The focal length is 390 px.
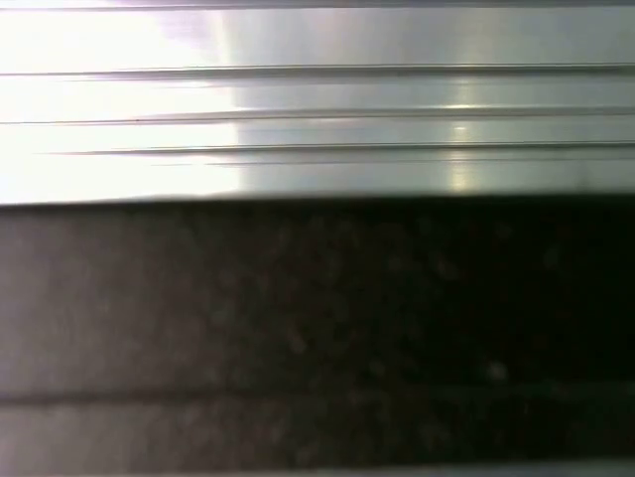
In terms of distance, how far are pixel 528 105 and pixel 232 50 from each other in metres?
0.146

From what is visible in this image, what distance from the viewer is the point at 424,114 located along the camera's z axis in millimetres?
189

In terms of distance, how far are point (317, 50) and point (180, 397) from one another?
0.538ft

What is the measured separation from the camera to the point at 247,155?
0.615ft

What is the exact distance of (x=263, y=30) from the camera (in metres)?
0.191

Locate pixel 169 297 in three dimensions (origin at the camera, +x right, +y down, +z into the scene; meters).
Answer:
(-0.043, 0.016, 0.115)

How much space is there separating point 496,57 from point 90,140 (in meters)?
0.201

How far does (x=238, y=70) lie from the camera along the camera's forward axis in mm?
190

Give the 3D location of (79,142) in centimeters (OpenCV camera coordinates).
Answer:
(-11.4, -4.9, 18.8)

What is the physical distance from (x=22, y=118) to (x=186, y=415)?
17.0 cm

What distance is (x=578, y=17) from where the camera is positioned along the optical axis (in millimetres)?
188

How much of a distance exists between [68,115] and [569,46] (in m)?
0.245

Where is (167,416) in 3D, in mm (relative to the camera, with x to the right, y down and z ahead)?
(-44, 51, 115)

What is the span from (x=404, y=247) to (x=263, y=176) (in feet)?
0.300

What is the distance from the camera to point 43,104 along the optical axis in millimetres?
190

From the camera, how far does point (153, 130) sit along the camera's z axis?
7.41 inches

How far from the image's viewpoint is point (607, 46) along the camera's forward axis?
0.187m

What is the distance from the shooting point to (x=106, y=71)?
19.0 cm
